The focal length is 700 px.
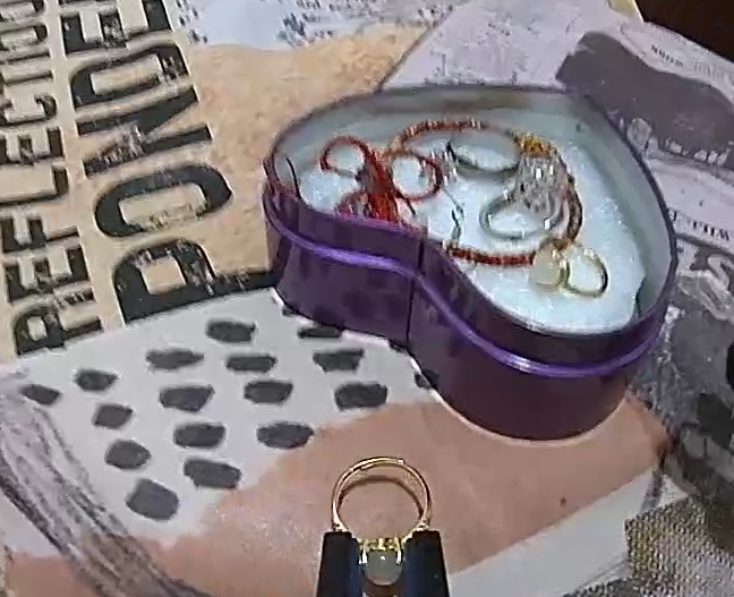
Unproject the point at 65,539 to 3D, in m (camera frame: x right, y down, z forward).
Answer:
(-0.058, 0.044, 0.117)

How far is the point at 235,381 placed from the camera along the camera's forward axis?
0.157 m

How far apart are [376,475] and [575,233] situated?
0.079 metres

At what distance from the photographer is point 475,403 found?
15.1 centimetres

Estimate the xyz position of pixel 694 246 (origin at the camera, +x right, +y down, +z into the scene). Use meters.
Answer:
(0.101, -0.018, 0.200)

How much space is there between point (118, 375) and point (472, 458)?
83 millimetres

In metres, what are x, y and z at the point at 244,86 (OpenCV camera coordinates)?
(-0.042, -0.073, 0.227)

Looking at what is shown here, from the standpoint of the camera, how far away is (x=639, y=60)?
27.9cm

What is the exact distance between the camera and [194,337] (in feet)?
0.542

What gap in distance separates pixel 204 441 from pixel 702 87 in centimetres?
25.5

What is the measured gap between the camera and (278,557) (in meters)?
0.128

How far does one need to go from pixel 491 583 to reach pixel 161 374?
0.087m

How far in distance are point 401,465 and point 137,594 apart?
2.43 inches

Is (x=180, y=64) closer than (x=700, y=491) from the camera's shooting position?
No

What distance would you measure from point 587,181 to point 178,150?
0.403 feet

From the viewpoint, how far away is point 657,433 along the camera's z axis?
156mm

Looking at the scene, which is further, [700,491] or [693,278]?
[693,278]

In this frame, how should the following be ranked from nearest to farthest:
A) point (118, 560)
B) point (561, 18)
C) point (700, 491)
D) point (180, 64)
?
point (118, 560)
point (700, 491)
point (180, 64)
point (561, 18)

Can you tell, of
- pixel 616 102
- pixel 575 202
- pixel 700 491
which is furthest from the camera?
pixel 616 102

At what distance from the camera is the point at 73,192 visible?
0.197 meters

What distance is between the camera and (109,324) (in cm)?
16.5

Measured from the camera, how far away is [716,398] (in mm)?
163
